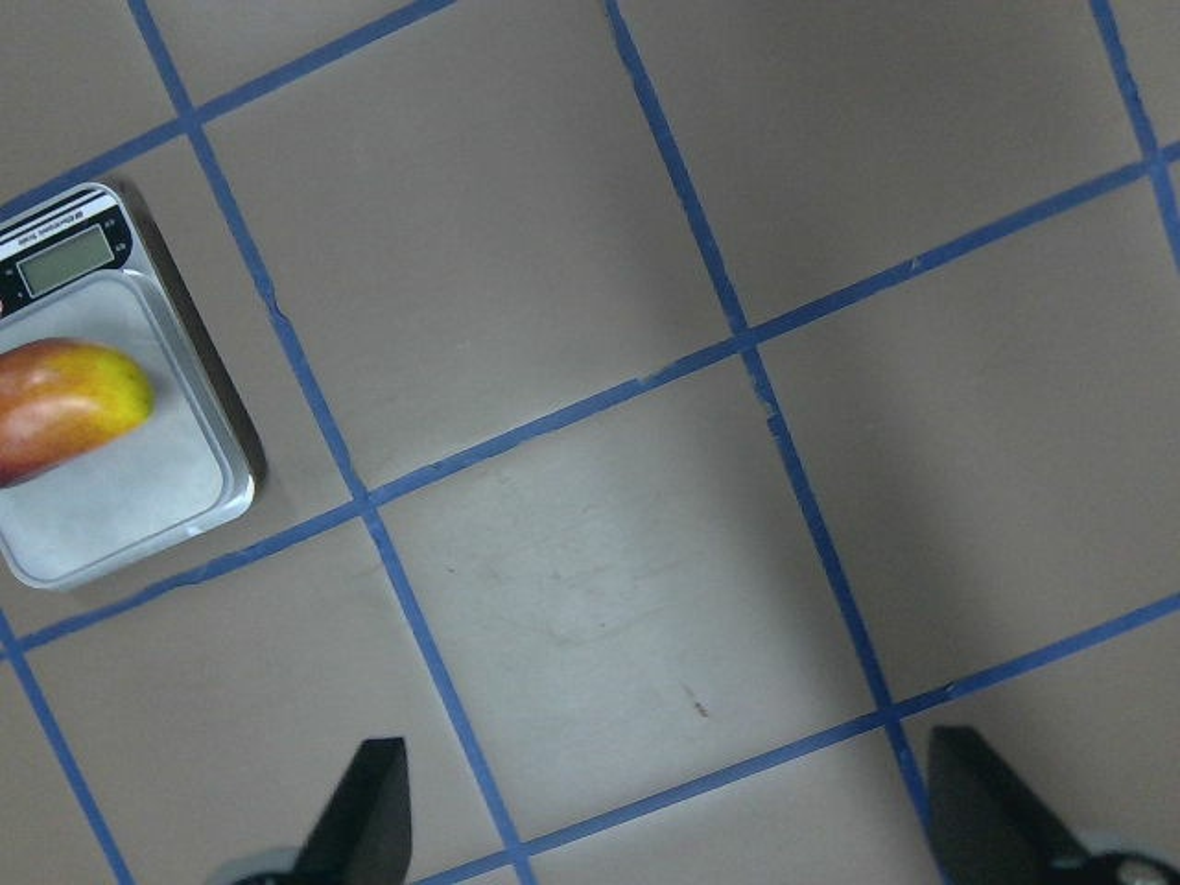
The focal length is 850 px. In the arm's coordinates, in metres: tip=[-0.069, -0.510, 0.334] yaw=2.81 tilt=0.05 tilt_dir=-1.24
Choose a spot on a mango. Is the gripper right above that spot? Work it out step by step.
Mango: pixel (76, 395)
Going straight down, the gripper lands at: (640, 502)
Gap right in the image ≈ -0.276 m
Gap up in the image ≈ 0.070 m
Image right, in the arm's axes = (cos(yaw), sin(yaw)) = (cos(2.81), sin(2.81)) = (-0.946, 0.326)
Image up, in the arm's axes = (-sin(yaw), cos(yaw)) = (-0.326, -0.946)
Move = gap right · image right + gap up · image up = -0.276 · (-0.946, 0.326) + 0.070 · (-0.326, -0.946) = (0.238, -0.156) m
New position = tip + move = (-0.069, -0.510) + (0.238, -0.156) = (0.169, -0.666) m
Length of the move = √(0.238² + (-0.156)²) = 0.285 m
Lined up (within 0.02 m)? 0.285 ≥ 0.02, so no
